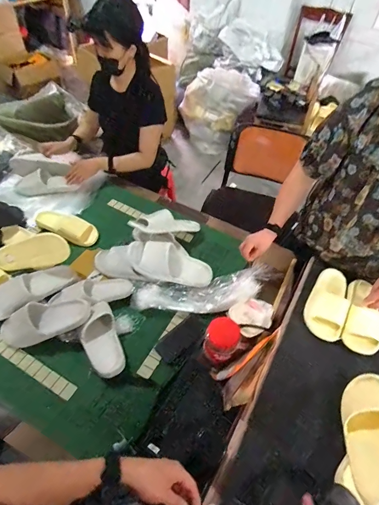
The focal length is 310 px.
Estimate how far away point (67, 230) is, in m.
1.16
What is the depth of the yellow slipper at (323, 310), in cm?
92.7
